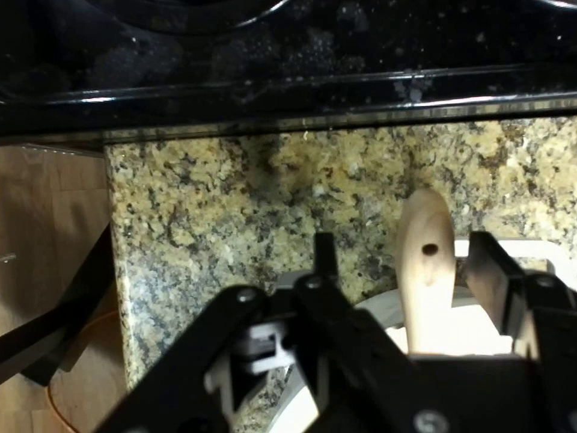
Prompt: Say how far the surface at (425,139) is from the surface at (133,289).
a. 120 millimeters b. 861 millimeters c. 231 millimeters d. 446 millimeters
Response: c.

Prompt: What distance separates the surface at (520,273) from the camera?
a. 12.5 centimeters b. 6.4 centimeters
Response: a.

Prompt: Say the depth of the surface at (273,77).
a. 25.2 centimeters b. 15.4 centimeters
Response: a.

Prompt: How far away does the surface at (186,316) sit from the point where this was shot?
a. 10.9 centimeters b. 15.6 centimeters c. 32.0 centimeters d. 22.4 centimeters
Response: c.

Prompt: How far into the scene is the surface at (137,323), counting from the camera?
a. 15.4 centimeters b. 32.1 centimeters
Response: b.

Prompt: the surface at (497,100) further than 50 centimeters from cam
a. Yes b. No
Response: b.

